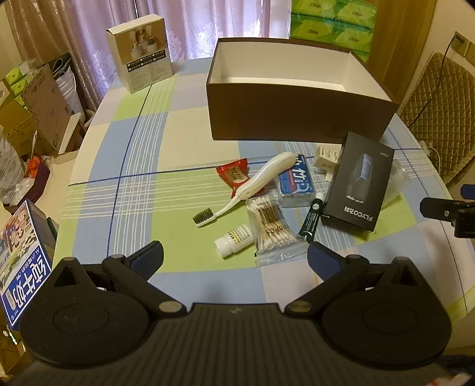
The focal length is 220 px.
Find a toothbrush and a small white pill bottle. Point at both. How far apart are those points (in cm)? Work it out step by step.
Toothbrush: at (286, 160), depth ≈ 31.5 cm
Small white pill bottle: at (240, 237), depth ≈ 27.1 cm
Difference in the image plane ≈ 12.3 cm
Depth difference = 31.5 − 27.1 = 4.4 cm
Total distance = √(difference in the image plane² + depth difference²) = √(12.3² + 4.4²) = 13.1 cm
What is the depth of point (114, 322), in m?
0.047
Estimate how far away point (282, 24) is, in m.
1.114
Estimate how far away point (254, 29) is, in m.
1.184
